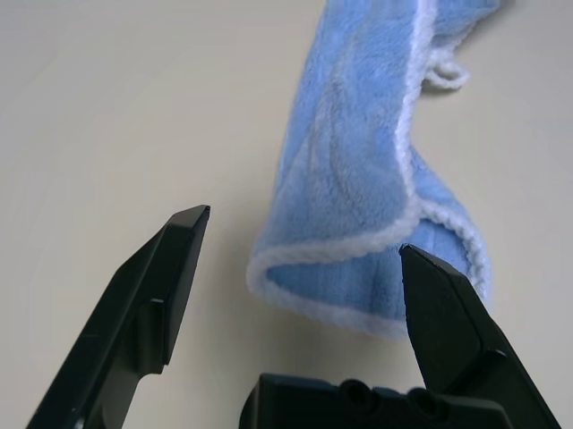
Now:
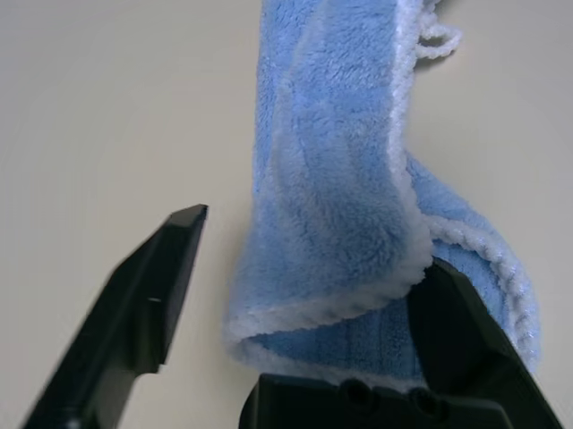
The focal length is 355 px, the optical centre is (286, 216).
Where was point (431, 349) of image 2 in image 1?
on the gripper
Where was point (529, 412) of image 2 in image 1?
on the gripper
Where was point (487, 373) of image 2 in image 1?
on the gripper
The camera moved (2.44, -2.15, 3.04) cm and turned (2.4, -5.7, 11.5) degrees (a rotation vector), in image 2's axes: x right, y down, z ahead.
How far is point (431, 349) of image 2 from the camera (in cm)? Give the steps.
Match in image 1: it moves with the camera, so can't triangulate
Depth by eye ≈ 9.8 cm
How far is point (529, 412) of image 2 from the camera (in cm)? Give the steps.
Match in image 1: it moves with the camera, so can't triangulate
Depth by eye ≈ 7.2 cm
